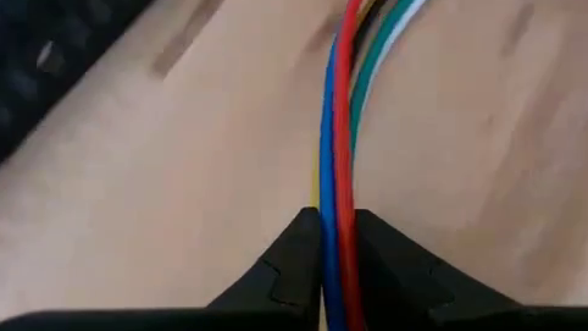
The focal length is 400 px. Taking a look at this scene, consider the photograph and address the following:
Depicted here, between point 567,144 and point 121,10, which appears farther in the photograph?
point 121,10

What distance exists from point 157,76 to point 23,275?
3.65 inches

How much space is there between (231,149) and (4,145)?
93mm

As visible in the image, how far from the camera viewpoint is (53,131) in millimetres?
169

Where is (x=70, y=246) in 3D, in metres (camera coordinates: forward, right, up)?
(0.148, -0.083, -0.030)

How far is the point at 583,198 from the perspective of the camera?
0.14 metres

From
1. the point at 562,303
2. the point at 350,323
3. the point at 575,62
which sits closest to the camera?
the point at 350,323

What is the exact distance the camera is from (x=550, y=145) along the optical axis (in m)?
0.14

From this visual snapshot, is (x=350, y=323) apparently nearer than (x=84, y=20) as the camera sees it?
Yes

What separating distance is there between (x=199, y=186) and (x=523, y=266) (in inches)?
4.64

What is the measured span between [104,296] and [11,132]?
0.08 meters

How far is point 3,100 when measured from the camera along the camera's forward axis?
0.15m

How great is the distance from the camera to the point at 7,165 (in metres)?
0.16

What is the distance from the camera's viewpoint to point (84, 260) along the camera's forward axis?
0.478 ft

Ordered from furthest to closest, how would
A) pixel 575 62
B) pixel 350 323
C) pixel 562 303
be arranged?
pixel 575 62
pixel 562 303
pixel 350 323

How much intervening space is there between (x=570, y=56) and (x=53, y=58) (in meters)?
0.21

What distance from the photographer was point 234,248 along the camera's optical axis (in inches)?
5.58

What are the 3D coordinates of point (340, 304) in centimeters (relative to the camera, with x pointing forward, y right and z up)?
(8.8, 1.1, -3.1)

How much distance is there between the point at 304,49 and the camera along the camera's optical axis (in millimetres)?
171

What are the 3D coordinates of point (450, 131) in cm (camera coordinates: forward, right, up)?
(15.0, 6.0, 1.3)

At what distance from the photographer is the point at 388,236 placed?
0.280ft

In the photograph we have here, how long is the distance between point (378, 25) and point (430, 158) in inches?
2.19

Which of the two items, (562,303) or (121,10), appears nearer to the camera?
(562,303)
